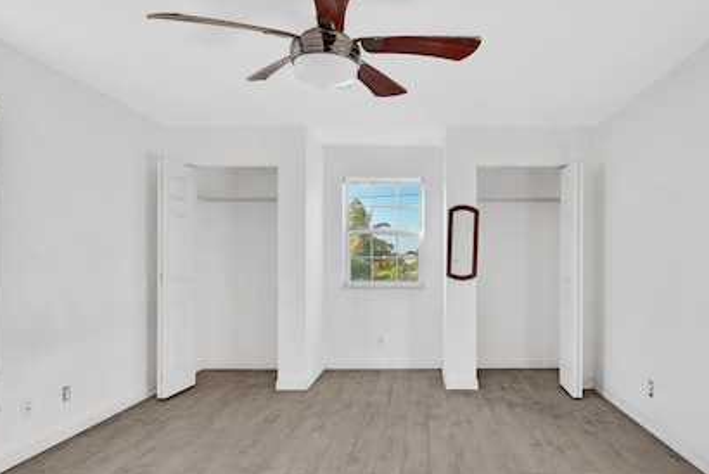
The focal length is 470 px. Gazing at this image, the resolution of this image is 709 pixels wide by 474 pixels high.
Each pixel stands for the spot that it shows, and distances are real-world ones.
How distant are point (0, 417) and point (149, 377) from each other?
150 cm

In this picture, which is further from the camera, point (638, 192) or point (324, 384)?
point (324, 384)

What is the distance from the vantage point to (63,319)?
3573mm

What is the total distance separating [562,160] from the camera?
444cm

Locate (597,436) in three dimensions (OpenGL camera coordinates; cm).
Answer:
(177, -145, -310)

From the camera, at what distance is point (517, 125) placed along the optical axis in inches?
175

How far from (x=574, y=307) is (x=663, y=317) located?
1.01 meters

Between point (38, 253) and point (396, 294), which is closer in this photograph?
point (38, 253)

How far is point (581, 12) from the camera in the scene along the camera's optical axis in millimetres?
2408

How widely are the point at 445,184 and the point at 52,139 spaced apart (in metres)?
3.15

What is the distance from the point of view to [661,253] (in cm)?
307

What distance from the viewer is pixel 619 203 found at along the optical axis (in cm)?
380

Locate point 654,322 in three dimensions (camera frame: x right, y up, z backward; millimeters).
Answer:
(2212, -627, -3138)

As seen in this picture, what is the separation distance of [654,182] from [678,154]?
34cm

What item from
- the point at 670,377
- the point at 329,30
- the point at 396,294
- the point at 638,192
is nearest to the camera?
the point at 329,30

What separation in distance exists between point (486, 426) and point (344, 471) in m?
1.23

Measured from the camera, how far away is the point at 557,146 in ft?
14.7

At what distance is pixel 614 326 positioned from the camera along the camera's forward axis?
3.84m

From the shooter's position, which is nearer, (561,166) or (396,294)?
(561,166)

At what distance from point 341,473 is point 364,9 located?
2621 millimetres

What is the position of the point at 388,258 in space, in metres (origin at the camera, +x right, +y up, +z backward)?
(0.43, -0.26, -5.43)

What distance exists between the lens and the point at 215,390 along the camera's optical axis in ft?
15.4

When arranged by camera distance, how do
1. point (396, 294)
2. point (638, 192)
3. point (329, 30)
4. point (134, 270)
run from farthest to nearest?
point (396, 294)
point (134, 270)
point (638, 192)
point (329, 30)
